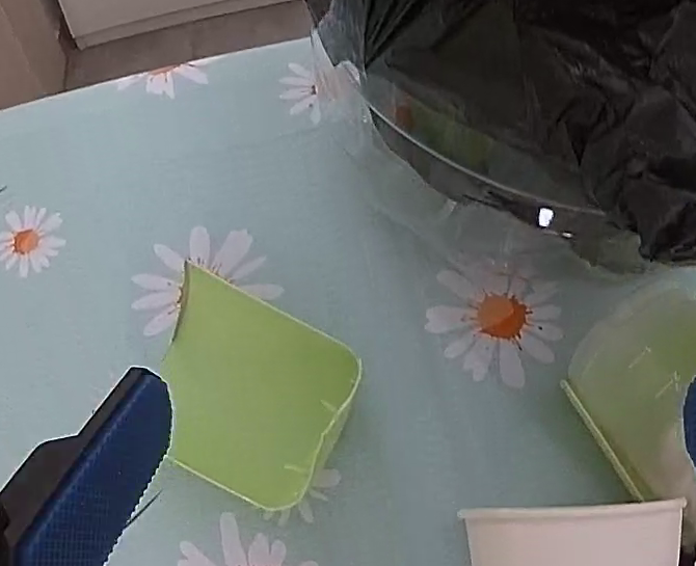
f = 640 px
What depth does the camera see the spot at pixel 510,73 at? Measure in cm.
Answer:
I'd say 14.0 cm.
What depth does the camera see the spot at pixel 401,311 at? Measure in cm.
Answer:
Roughly 28.1 cm.
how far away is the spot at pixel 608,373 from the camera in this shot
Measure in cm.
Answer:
Its depth is about 21.6 cm.
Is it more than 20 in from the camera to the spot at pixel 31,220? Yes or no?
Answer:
No.
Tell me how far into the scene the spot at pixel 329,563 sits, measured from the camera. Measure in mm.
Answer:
It's about 236 mm away.
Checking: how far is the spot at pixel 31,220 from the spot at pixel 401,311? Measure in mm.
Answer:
~195 mm
